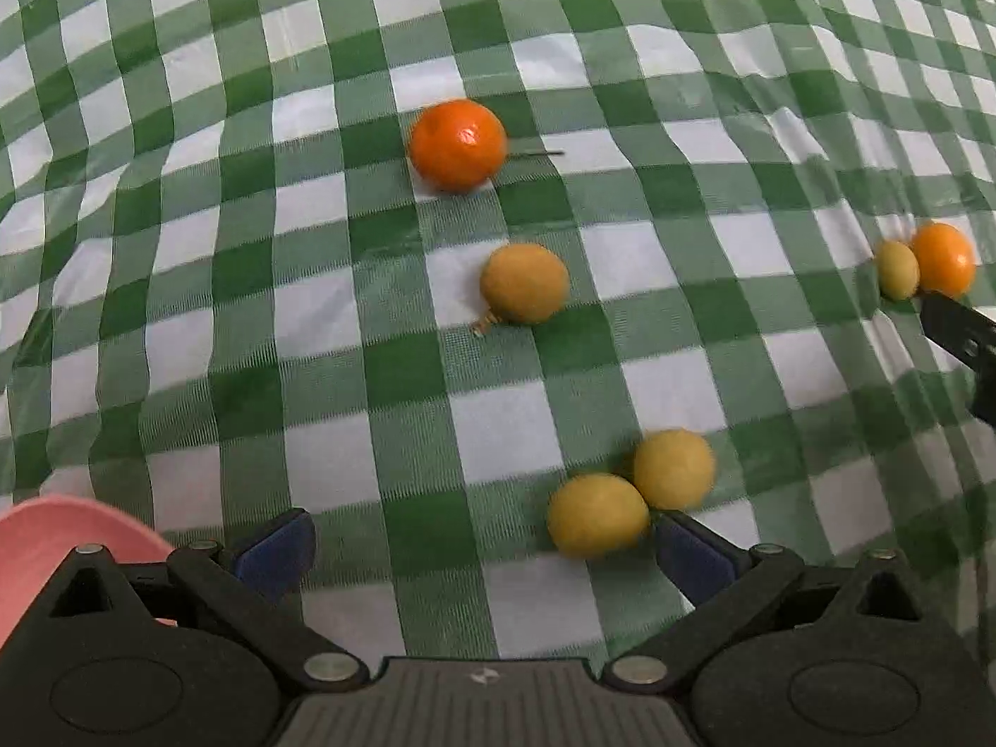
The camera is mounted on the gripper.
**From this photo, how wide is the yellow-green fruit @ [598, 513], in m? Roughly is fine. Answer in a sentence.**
In reality, the yellow-green fruit @ [598, 513] is 0.03 metres wide.

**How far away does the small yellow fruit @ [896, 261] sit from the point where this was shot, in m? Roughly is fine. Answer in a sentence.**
Measured from the camera, the small yellow fruit @ [896, 261] is 0.18 metres away.

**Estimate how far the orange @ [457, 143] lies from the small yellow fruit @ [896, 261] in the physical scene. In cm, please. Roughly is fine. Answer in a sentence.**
distance from the small yellow fruit @ [896, 261] to the orange @ [457, 143] is roughly 20 centimetres

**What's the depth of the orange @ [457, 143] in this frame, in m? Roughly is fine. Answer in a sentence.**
Measured from the camera, the orange @ [457, 143] is 0.18 metres away.

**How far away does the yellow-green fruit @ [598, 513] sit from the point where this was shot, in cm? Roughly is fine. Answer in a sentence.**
Looking through the camera, the yellow-green fruit @ [598, 513] is about 14 centimetres away.

